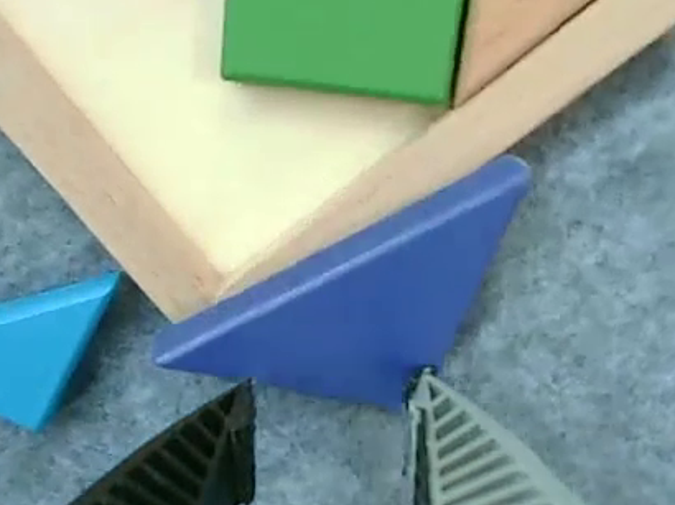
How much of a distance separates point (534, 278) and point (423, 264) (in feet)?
0.084

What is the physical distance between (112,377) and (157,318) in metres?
0.016

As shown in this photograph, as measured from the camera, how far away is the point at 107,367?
0.141 meters

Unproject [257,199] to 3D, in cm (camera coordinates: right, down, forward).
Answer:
(-1.4, -0.9, 12.9)

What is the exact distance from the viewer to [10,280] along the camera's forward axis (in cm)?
13.6

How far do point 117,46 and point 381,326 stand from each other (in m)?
0.063

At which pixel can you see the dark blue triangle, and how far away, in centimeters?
(346, 306), 12.1 centimeters

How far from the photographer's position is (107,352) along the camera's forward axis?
14.0 centimetres

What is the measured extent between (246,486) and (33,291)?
56mm

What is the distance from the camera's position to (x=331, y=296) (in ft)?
0.394

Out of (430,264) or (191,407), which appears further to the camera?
(191,407)

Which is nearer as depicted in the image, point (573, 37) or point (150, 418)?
point (573, 37)

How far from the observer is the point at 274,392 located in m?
0.141

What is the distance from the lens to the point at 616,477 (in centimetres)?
14.4

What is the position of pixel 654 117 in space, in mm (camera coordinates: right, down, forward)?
(51, -22, 126)

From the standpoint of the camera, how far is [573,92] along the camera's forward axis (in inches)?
4.65

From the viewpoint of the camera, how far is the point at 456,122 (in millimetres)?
120

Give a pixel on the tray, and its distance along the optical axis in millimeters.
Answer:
(2, 69), 118 millimeters
